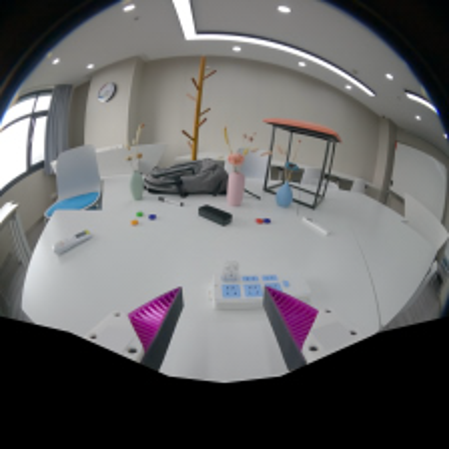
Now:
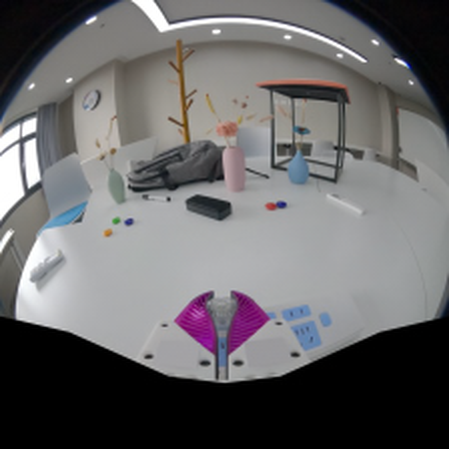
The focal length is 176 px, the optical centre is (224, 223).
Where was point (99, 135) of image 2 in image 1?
[108, 129]
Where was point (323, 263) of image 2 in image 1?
[289, 259]
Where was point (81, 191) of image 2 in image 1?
[92, 180]
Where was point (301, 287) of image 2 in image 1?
[273, 270]
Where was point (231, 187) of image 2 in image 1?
[231, 202]
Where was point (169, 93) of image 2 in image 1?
[181, 101]
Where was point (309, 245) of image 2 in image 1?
[282, 248]
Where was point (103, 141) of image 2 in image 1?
[111, 135]
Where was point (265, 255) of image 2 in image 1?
[253, 250]
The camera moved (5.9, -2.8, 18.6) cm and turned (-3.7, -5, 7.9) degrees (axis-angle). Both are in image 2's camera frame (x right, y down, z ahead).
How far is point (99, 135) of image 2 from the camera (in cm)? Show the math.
Same point in image 1: (108, 129)
Lens distortion: too large to triangulate
Depth by eye ≈ 185.5 cm
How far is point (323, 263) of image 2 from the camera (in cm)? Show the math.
Same point in image 1: (289, 259)
Lens distortion: too large to triangulate
Depth by eye ≈ 27.9 cm
